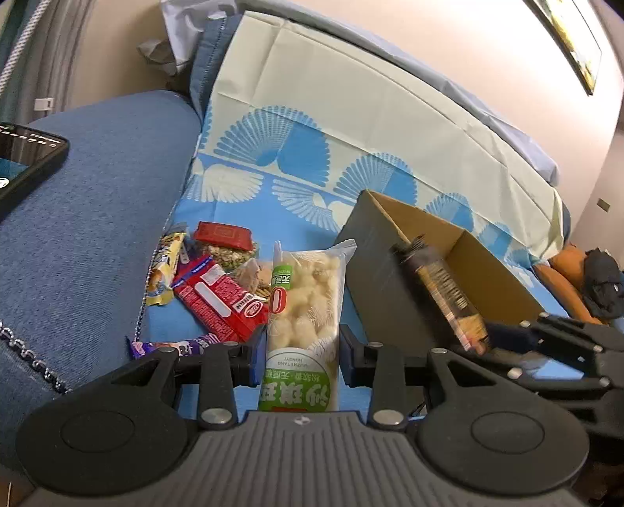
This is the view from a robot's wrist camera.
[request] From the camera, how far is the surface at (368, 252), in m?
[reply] 0.429 m
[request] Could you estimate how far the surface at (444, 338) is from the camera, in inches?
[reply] 6.2 in
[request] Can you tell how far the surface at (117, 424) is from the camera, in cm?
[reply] 4.7 cm
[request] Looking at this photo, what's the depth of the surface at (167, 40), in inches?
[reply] 18.9 in
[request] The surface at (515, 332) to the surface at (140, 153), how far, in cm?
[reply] 33.3 cm
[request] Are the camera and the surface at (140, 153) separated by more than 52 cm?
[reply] no
